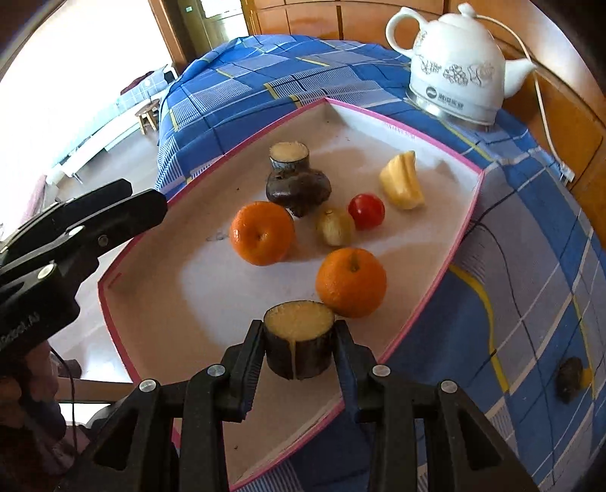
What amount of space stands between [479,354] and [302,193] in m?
0.16

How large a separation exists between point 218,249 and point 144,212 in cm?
8.6

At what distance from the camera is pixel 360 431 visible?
0.11m

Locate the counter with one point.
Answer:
(530, 287)

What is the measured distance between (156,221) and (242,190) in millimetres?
114

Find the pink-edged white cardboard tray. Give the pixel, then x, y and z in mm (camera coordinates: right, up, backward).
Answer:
(467,212), at (124, 38, -134)

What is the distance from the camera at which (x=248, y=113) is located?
0.760ft

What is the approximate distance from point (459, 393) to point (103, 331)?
118.1 cm

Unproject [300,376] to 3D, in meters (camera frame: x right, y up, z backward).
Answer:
(0.001, -0.056, -0.108)

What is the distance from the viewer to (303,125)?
219 mm

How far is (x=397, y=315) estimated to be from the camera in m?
0.14

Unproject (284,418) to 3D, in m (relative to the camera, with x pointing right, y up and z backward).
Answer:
(-0.008, -0.093, -0.118)

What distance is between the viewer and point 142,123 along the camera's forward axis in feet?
4.45

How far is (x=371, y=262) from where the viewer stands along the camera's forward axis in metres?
0.12

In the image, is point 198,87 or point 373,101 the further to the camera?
point 198,87

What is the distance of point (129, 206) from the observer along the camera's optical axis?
82 mm

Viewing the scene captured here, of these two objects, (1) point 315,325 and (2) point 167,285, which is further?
(2) point 167,285

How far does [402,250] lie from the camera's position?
154 millimetres

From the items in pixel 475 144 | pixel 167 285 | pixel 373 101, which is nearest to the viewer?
pixel 167 285
